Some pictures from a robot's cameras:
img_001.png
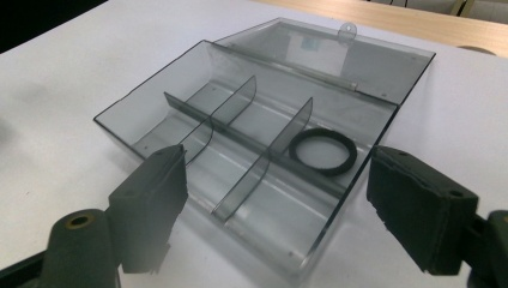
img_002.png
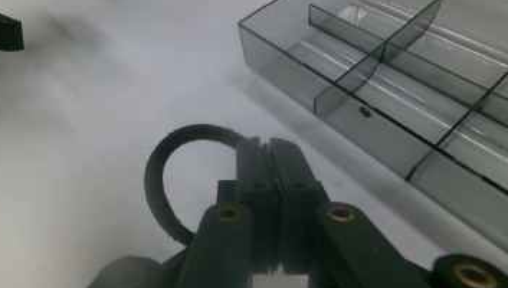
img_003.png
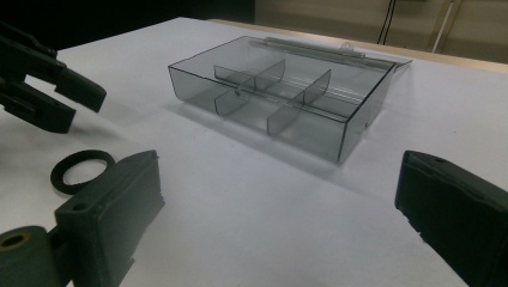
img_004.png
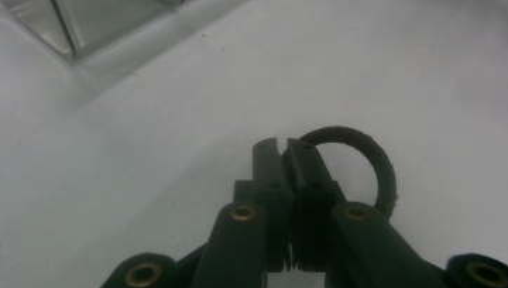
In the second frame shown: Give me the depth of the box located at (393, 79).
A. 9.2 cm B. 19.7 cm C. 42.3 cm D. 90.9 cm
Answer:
B
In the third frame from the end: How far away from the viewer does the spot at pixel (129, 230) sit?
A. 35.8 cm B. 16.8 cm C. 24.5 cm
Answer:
B
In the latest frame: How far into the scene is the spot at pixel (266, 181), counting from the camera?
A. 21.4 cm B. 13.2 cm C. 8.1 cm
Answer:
C
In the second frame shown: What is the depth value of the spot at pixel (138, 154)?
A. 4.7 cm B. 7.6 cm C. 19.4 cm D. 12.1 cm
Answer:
C
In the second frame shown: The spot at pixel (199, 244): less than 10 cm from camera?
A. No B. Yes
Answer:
B
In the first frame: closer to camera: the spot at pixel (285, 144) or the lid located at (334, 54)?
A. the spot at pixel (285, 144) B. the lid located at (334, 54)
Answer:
A
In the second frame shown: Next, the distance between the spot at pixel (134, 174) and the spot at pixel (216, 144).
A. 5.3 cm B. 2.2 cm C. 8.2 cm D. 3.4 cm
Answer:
A
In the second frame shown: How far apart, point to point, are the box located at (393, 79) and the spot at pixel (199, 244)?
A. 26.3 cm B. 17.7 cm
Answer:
B
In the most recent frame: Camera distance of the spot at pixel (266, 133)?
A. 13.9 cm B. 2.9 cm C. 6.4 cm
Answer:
A
